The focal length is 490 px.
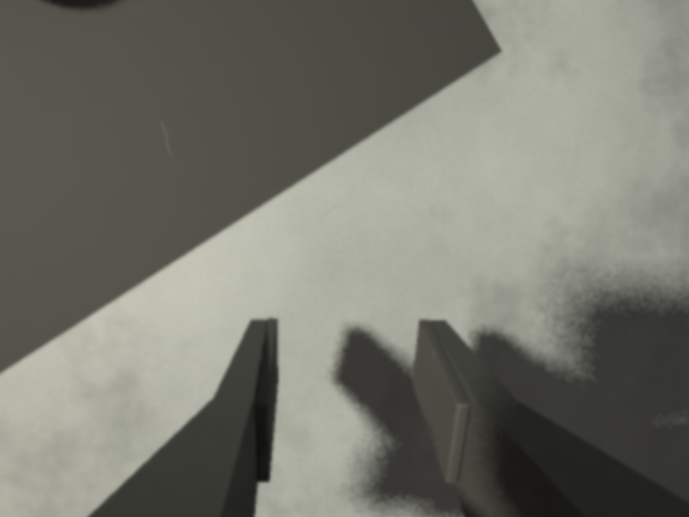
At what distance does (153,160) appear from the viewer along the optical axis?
13.4cm

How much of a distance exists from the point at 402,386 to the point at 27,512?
4.43 inches

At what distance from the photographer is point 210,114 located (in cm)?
13.6

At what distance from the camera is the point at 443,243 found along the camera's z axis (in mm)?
149

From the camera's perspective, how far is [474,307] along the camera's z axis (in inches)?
5.97

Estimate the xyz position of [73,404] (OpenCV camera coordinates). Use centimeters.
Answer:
(-7.6, 4.1, 13.3)

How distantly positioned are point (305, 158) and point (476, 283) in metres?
0.063

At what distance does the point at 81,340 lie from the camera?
0.133m

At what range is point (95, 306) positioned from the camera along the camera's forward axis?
0.133 m

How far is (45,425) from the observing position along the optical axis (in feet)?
0.433

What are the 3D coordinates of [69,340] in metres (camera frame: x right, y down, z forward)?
(-0.076, 0.023, 0.132)

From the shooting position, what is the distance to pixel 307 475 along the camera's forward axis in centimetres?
14.5

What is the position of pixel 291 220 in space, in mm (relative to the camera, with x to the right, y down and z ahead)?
(-15, -11, 141)

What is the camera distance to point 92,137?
5.15 inches
